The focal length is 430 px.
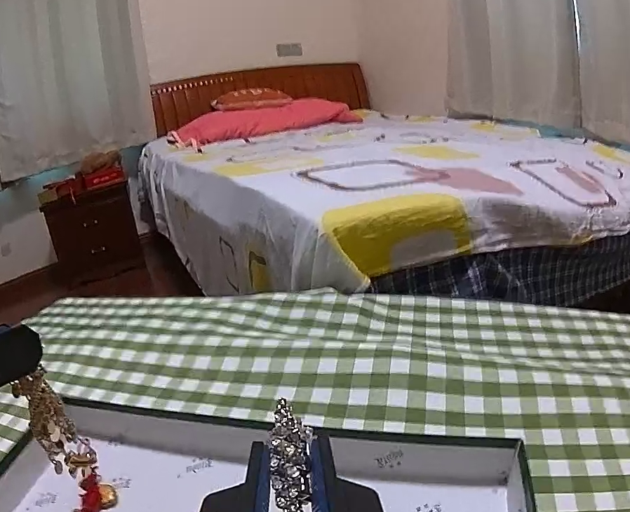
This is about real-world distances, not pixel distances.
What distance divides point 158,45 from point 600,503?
2.673 meters

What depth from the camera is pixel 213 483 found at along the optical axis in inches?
9.24

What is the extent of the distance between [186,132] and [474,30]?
1.497 m

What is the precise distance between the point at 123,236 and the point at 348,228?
1810mm

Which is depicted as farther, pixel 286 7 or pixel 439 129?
pixel 286 7

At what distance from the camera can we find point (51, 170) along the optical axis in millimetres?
1999

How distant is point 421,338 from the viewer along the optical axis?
1.336ft

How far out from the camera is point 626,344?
36.5cm

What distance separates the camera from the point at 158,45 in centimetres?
219.4

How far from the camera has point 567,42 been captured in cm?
134.4

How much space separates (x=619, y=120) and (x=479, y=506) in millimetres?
1627

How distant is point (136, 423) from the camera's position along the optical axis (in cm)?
26.5

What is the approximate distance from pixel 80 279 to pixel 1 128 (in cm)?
97.0

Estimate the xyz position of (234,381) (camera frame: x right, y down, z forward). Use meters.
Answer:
(-0.066, 0.102, 0.336)

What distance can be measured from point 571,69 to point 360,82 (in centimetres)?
160.3

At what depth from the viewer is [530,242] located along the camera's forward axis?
65.2cm

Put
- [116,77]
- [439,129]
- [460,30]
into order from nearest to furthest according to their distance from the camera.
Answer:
1. [439,129]
2. [460,30]
3. [116,77]

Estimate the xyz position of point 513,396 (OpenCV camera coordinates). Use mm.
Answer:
(149, 97, 282)

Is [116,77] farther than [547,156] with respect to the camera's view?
Yes

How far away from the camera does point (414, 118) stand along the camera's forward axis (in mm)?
2294

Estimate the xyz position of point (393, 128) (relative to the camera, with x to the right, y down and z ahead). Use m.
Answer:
(0.323, -0.541, 1.715)

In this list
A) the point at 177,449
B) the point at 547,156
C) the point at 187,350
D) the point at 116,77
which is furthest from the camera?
the point at 116,77

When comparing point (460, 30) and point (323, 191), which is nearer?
point (323, 191)
